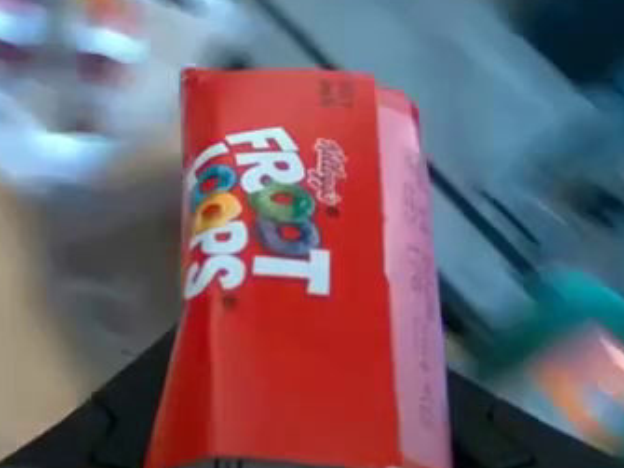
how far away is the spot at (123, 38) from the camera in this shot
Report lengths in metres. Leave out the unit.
0.397
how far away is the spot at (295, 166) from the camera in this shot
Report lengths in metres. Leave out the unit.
0.079
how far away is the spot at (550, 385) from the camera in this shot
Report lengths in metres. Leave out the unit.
0.334
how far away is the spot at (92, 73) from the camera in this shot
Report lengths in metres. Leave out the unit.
0.383
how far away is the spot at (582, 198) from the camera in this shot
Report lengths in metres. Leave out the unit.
1.723
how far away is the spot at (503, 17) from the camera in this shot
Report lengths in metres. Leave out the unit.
2.753
